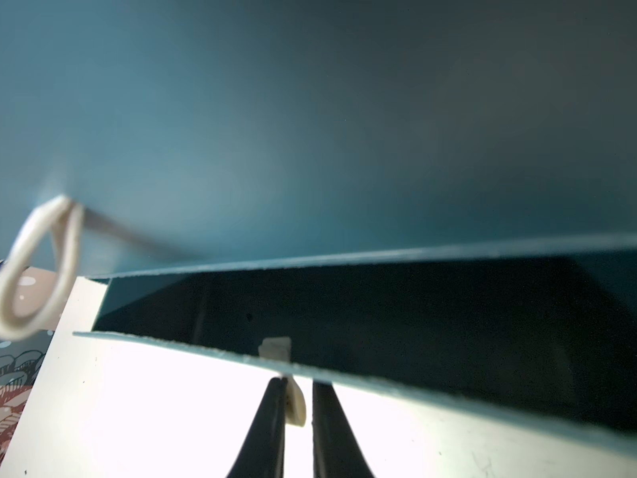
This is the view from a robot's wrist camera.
By my estimate, point 27,356 is 17 in from the camera.
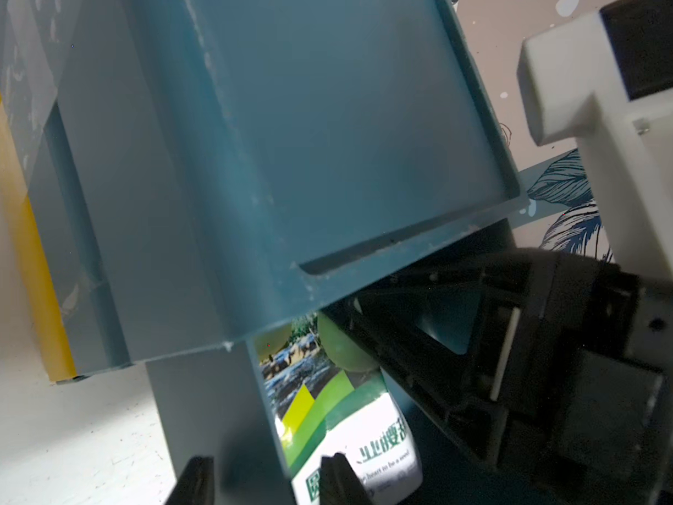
By my estimate, point 606,192 is 5 in from the camera.
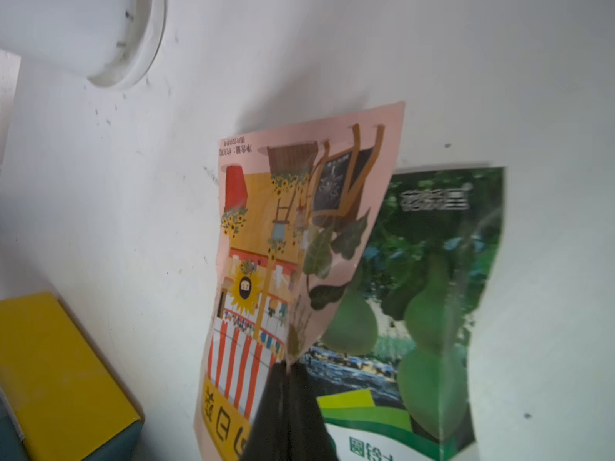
By my estimate, point 159,426 is 9 in from the camera.
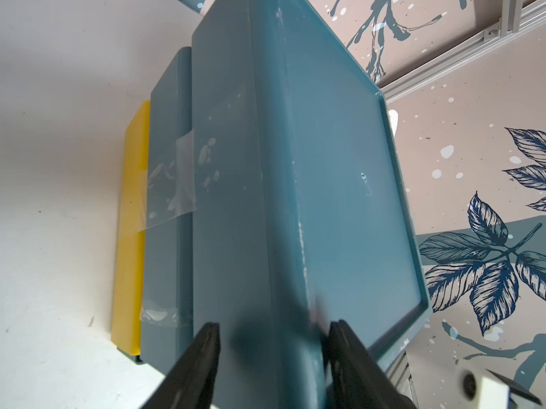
By my estimate, point 105,100 is 10 in from the camera.
